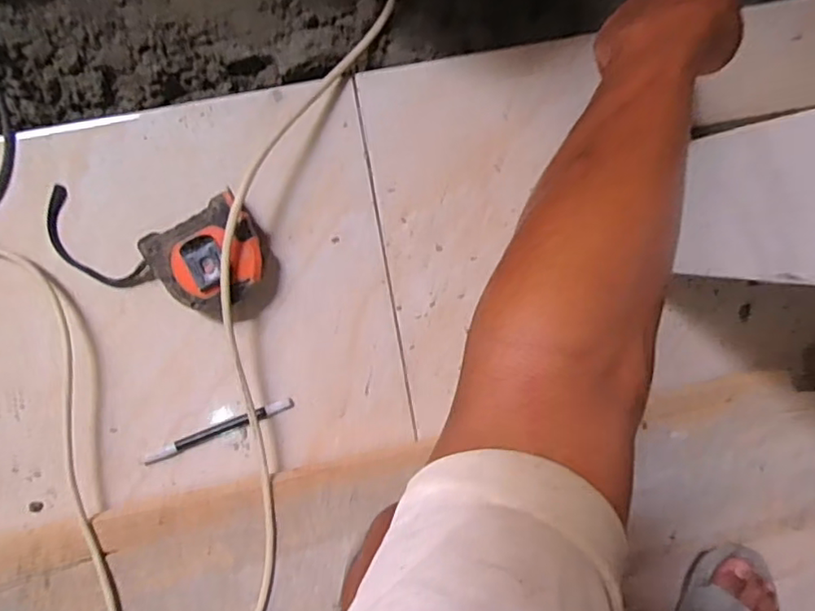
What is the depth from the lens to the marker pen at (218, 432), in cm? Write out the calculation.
Edge pixels: (144, 460), (292, 400)
True size across the line of sight ≈ 14.1 cm
Size in pixels = √((292 - 144)² + (460 - 400)²) = 160 px
Focal length ≈ 630 px
Distance = focal length · true size / size in pixels = 630 · 14.1 / 160 = 55.5 cm
